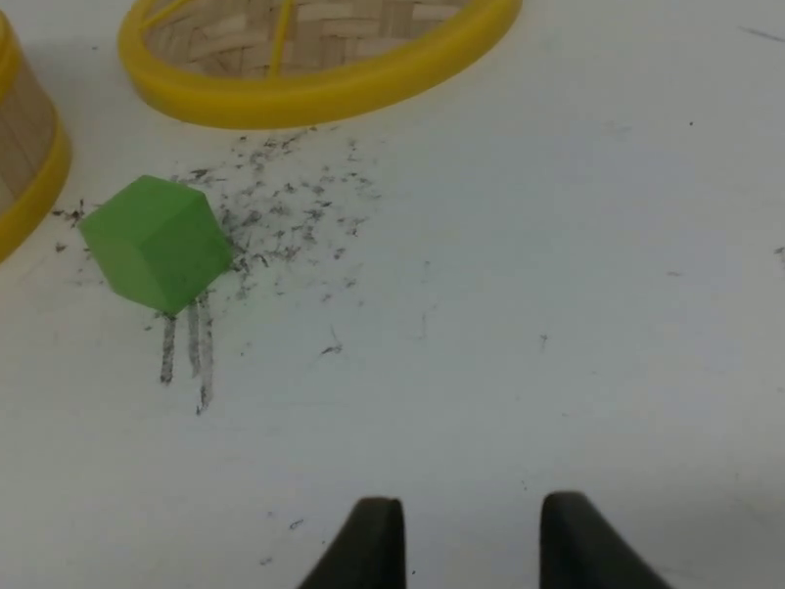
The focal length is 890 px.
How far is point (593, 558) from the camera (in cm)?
9.5
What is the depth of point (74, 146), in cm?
43.6
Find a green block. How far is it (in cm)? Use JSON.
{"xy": [154, 236], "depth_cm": 31.2}
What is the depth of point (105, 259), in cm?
32.8
